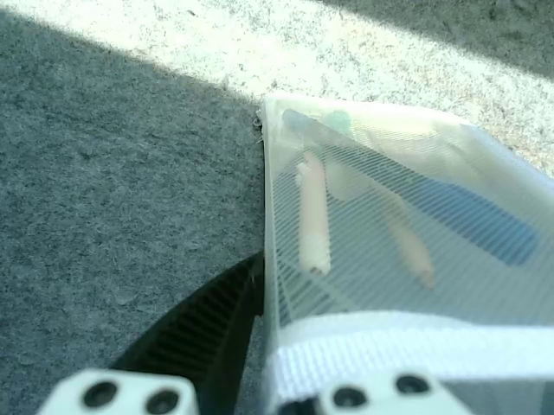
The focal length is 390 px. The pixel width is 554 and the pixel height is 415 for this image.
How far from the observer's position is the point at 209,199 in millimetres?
238

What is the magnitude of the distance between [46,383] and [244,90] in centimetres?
21.2

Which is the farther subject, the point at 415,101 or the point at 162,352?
the point at 415,101

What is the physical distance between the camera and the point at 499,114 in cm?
25.3

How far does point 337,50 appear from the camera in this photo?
24.2 centimetres

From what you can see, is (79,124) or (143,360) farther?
(79,124)

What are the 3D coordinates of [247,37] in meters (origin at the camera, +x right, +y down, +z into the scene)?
(-0.018, -0.102, 0.237)

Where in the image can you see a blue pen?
(467,216)

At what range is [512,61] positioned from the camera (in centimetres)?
25.3

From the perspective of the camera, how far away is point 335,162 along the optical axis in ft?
0.760

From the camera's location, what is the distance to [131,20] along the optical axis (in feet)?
0.755

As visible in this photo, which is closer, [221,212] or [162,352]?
[162,352]

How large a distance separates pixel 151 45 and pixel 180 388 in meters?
0.212

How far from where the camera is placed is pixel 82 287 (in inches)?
9.16

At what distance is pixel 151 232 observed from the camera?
23.5 cm

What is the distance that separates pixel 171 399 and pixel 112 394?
0.035 ft

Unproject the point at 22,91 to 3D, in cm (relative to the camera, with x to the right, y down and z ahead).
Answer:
(-14.6, -6.6, 22.6)

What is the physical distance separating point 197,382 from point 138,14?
0.725ft
